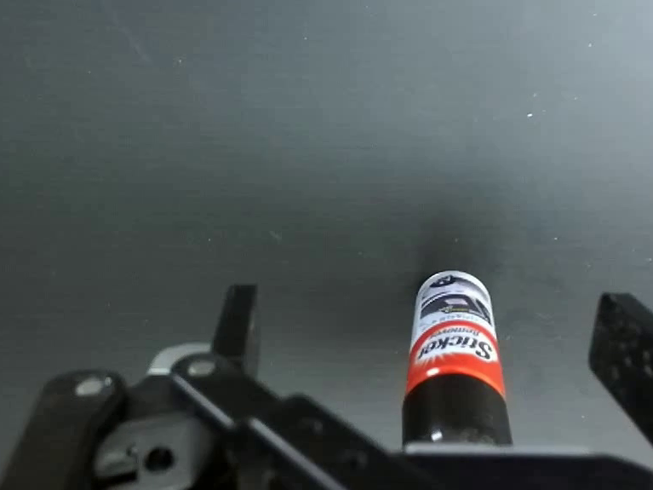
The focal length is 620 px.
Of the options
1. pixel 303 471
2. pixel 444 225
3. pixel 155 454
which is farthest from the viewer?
pixel 444 225

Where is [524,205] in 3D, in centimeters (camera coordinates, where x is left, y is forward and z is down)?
(-13.3, 42.1, -2.6)

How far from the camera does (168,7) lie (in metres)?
0.419

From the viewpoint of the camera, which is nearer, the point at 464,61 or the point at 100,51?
the point at 464,61

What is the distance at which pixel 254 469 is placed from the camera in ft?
0.304

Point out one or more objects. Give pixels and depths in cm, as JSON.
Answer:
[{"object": "lid", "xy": [455, 410], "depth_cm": 29.9}]

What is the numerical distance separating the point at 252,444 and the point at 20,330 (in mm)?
511

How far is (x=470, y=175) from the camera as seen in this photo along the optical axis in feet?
1.380

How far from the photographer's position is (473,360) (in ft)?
1.106

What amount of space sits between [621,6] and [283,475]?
0.380m

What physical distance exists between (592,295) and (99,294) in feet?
1.230

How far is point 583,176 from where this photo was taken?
0.408 meters

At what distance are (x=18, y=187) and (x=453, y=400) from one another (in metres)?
0.373

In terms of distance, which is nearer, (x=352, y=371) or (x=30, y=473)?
(x=30, y=473)

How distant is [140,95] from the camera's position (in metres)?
0.443

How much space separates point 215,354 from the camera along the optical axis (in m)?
0.118

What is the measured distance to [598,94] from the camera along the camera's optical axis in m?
0.390

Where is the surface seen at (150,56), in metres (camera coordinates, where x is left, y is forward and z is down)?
(0.123, 0.432, -0.131)
